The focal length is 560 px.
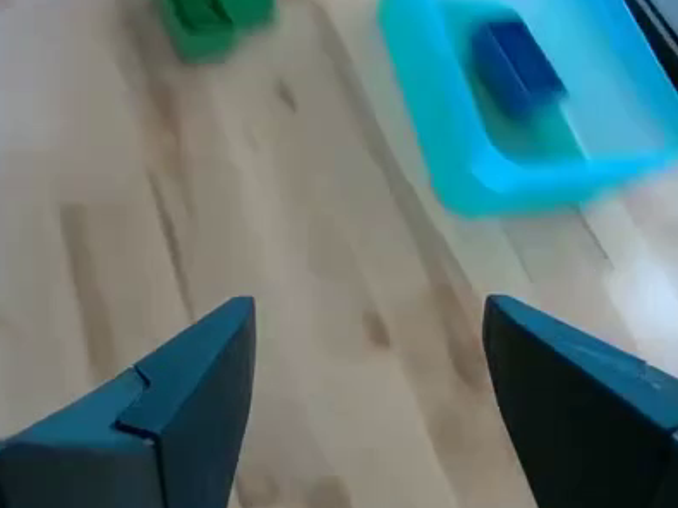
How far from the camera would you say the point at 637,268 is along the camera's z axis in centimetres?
32.3

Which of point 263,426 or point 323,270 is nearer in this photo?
point 263,426

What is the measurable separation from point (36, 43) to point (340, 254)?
19.7 cm

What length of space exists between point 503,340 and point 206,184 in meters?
0.211

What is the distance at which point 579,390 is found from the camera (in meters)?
0.077

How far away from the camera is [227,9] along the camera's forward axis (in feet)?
0.989

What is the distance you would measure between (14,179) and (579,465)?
26.6 cm

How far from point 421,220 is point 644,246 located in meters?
0.139

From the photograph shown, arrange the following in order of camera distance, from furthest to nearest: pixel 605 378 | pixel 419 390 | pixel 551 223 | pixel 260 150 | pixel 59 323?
pixel 551 223
pixel 260 150
pixel 419 390
pixel 59 323
pixel 605 378

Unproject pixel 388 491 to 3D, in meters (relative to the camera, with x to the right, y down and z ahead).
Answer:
(0.021, 0.101, 0.242)

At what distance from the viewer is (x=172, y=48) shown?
1.015 ft

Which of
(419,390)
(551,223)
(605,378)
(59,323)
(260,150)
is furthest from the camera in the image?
(551,223)

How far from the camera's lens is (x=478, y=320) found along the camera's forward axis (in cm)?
28.5

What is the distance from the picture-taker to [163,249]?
0.262 m

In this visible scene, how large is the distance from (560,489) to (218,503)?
0.050 m

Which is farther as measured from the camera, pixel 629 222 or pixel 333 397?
pixel 629 222

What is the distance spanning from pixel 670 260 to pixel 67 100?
1.140 feet

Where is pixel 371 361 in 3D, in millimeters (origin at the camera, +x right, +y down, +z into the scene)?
(15, 50, 263)

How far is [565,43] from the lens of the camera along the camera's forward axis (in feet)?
1.160

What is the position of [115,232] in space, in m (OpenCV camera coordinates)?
(-0.104, -0.010, 0.259)

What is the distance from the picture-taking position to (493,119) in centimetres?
34.3

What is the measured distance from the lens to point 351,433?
24.8 cm

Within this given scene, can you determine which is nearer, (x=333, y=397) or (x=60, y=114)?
(x=333, y=397)
